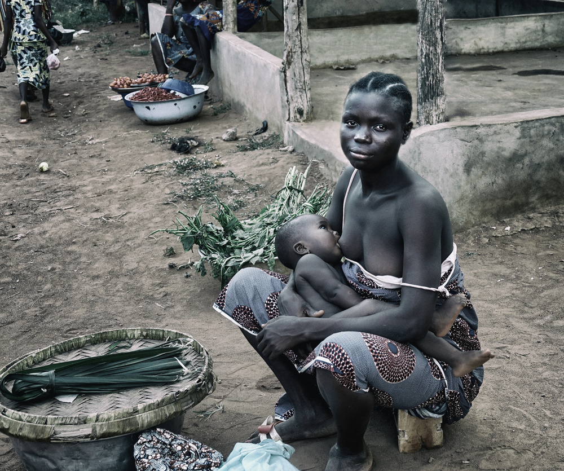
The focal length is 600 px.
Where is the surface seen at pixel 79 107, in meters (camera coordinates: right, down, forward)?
(-2.86, -1.81, 8.52)

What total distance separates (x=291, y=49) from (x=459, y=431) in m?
4.21

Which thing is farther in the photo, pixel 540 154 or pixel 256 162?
pixel 256 162

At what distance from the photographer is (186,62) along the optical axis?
28.8 ft

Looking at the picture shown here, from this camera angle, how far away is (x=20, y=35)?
777 centimetres

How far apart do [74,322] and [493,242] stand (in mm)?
2753

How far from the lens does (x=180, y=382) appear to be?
209 cm

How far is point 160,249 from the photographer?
437cm

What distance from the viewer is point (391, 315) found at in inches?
72.6

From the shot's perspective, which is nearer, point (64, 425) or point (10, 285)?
point (64, 425)

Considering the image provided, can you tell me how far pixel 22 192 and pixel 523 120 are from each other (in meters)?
4.36

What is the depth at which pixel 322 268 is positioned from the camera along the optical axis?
2066mm

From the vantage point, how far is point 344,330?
6.25 ft

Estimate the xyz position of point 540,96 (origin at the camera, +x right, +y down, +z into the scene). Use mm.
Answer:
(2385, -1288, 5562)

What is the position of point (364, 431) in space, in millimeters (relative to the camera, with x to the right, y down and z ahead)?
(262, 624, 1920)

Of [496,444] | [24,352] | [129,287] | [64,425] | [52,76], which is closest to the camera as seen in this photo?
[64,425]

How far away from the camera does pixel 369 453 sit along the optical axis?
6.78 ft

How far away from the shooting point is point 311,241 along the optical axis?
7.22 feet

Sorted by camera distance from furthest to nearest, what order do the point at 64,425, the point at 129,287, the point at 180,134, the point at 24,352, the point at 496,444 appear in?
the point at 180,134
the point at 129,287
the point at 24,352
the point at 496,444
the point at 64,425

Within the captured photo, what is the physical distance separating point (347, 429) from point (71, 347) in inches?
45.5

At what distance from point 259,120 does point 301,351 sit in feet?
16.7

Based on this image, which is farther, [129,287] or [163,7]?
[163,7]

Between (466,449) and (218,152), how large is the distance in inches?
180
